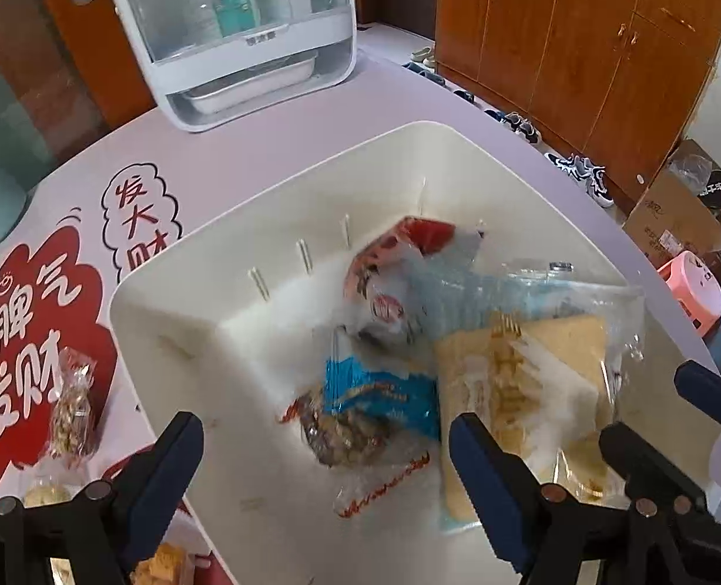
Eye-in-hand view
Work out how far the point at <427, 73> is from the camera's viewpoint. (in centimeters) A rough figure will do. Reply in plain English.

The photo places the point at <427, 73> at a depth of 172 cm.

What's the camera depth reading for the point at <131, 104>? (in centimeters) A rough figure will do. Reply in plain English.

The point at <131, 104> appears at a camera distance of 42 cm.

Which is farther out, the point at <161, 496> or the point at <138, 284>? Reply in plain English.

Ranking the point at <161, 496> and the point at <138, 284> by depth, the farther comes out as the point at <138, 284>.

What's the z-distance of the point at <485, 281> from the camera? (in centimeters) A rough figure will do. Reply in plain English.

Seen from the camera, the point at <485, 281> lies at a depth of 19 cm.

